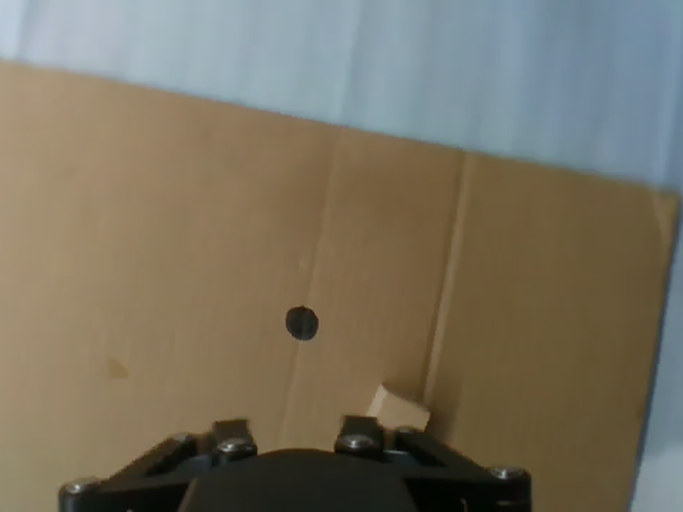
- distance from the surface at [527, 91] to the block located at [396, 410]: 231 millimeters
